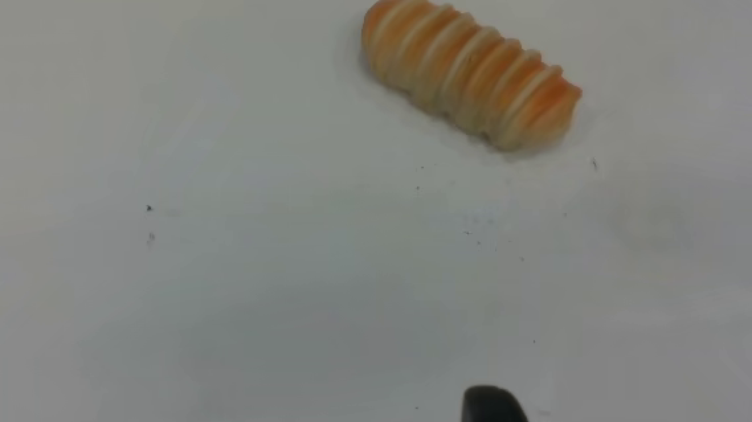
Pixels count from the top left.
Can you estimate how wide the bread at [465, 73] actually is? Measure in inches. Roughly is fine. 2 inches
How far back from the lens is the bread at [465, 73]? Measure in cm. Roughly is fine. 48 centimeters
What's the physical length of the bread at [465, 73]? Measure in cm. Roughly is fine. 14 centimeters
